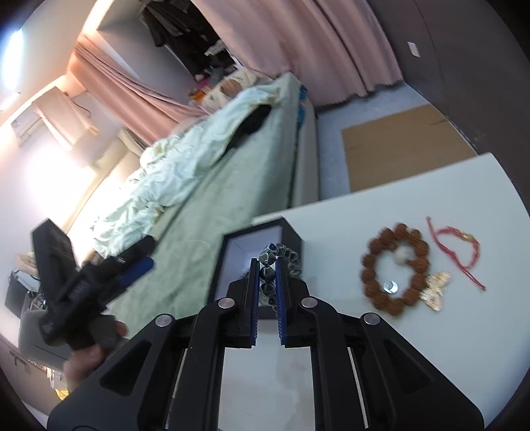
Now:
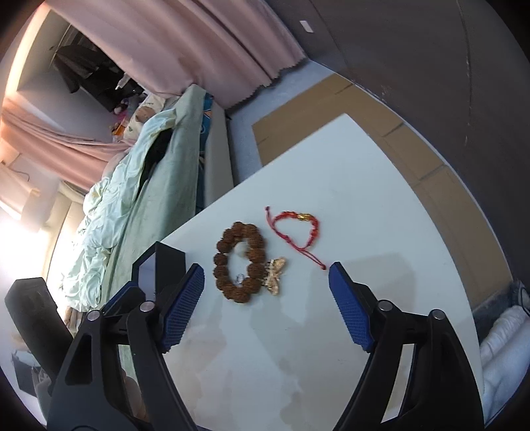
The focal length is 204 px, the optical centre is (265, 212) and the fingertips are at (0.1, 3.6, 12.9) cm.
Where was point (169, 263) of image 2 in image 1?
[290, 248]
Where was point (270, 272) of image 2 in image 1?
[431, 285]
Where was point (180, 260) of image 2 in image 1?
[297, 248]
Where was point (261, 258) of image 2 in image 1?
[425, 268]
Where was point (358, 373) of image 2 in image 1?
out of view
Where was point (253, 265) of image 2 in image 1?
[418, 275]
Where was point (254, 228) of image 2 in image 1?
[419, 235]
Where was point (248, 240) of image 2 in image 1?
[412, 247]
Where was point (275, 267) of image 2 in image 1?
[438, 281]
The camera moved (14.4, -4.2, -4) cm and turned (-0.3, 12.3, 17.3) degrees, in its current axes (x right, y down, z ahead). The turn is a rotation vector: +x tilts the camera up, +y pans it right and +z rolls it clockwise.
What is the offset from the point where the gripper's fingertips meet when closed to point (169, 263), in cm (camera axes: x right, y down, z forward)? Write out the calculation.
Same point in image 1: (290, 248)
Lens distortion: too large to triangulate
Depth by eye ≈ 29.4 cm
Right of the camera ≈ -15.4 cm
Down from the camera ≈ 8.2 cm
Offset = (right, down, depth) − fingertips = (-15.4, 8.2, 29.4) − (0.1, 3.6, 12.9) = (-15.5, 4.6, 16.5) cm
Between the fingers? no
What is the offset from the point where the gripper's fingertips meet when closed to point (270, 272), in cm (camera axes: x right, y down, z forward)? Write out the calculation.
Same point in image 1: (431, 285)
Lens distortion: too large to triangulate
Depth by eye ≈ 21.9 cm
Right of the camera ≈ 0.5 cm
Down from the camera ≈ 6.6 cm
Offset = (right, down, depth) − fingertips = (0.5, 6.6, 21.9) − (0.1, 3.6, 12.9) = (0.4, 3.0, 9.0) cm
Between the fingers? no
